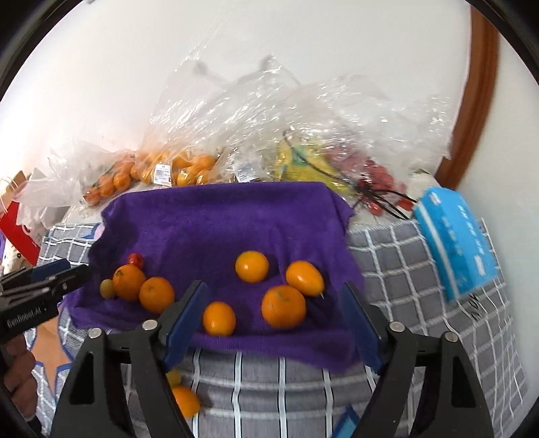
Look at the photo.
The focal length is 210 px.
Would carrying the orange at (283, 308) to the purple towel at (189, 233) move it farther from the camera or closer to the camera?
Farther.
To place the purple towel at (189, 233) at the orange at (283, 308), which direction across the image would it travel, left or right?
Right.
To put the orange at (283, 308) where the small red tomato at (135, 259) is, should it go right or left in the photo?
Left.
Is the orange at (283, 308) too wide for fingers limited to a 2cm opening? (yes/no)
Yes.
